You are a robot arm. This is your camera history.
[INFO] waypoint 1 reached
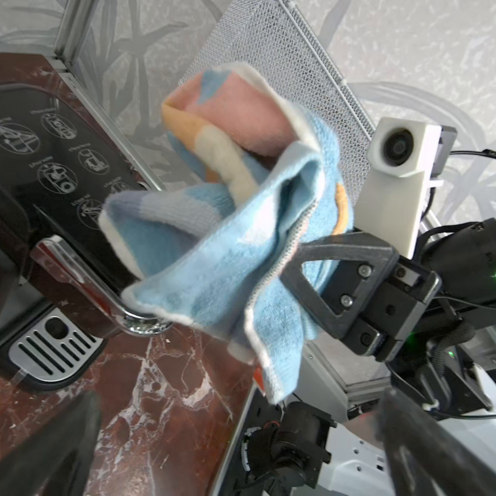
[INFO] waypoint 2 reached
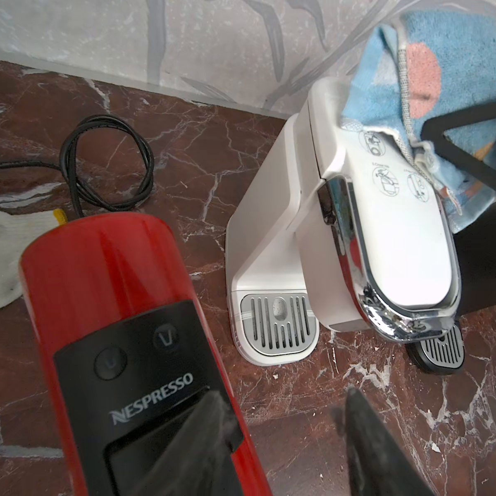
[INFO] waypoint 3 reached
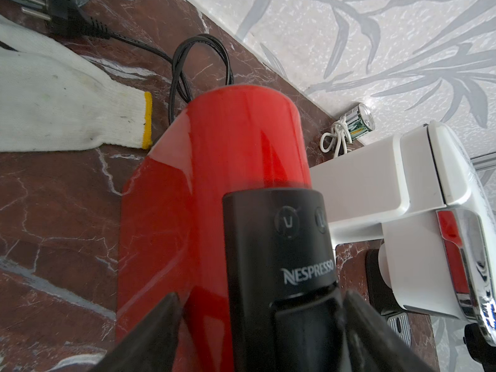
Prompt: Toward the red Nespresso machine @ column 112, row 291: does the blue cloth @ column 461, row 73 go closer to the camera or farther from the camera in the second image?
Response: Closer

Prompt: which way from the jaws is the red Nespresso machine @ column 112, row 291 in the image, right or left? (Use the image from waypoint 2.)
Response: Left

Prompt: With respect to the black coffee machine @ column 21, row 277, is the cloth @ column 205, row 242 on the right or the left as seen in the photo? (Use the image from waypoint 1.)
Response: Right

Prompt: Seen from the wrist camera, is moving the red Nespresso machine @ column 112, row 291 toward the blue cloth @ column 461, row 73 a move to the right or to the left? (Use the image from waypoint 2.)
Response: Right

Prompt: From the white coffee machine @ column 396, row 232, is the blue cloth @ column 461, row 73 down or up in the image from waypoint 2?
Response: Up

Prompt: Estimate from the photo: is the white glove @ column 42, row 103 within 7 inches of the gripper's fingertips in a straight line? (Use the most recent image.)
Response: No

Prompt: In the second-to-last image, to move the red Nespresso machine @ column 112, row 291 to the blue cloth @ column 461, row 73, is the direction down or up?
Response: Up

